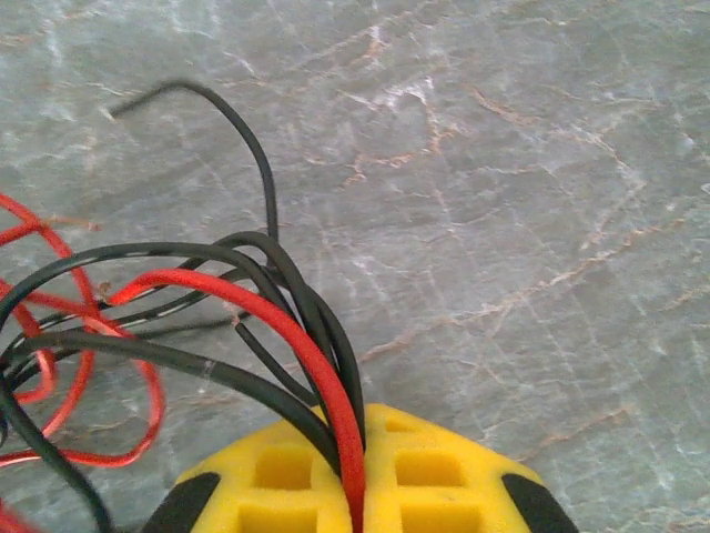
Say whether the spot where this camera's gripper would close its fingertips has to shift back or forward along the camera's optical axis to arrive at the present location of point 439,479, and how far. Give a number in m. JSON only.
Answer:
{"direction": "back", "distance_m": 0.021}

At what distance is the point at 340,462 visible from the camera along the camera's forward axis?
0.065 meters

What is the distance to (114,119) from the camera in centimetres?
17.4

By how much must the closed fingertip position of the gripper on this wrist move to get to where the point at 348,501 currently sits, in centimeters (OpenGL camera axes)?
(-0.2, 0.3, 3.5)

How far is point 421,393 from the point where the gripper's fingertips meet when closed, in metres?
0.060

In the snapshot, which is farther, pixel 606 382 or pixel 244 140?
pixel 244 140

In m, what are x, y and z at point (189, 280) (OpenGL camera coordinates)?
(-0.032, -0.003, -0.082)

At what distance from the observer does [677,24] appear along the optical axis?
17.2 centimetres

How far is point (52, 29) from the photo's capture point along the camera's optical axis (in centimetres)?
18.4

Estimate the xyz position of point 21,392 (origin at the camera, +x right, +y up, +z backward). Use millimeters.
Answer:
(-121, -46, -154)

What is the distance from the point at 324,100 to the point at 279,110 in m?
0.018

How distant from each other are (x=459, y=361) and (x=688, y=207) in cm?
10.2

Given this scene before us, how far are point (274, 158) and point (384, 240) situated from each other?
54 millimetres

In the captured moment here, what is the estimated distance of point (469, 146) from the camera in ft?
0.543

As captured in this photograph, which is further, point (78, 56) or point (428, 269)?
point (78, 56)

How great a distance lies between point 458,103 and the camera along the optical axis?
16.9 centimetres

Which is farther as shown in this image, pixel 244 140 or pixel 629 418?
pixel 244 140

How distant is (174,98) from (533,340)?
0.166 meters

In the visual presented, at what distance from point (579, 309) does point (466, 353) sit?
43 millimetres

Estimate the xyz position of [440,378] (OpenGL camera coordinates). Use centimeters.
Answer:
(2.8, -4.0, -14.9)

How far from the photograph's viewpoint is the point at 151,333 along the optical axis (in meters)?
0.157

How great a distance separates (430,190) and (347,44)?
0.232ft

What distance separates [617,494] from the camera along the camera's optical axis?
140 mm

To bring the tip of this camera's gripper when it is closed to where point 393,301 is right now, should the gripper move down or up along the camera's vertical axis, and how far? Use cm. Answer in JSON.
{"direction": "up", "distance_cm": 2.1}

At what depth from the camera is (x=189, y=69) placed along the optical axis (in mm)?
177
